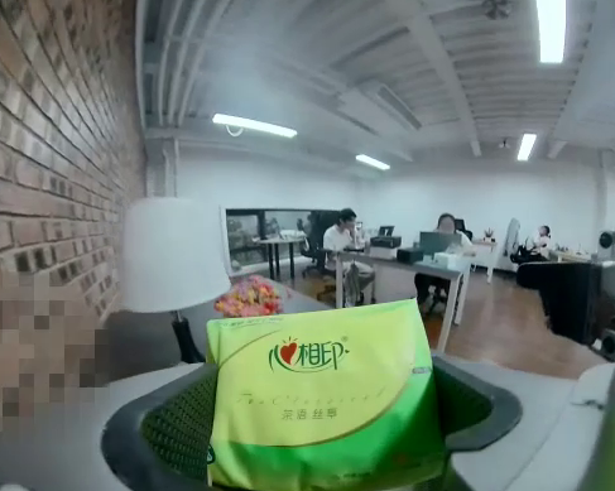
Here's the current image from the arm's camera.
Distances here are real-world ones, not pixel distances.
- d(pixel x=268, y=153, pixel x=227, y=399): 3.7 m.
- 3D dist pixel x=472, y=309 to the pack at x=321, y=400: 3.0 m.
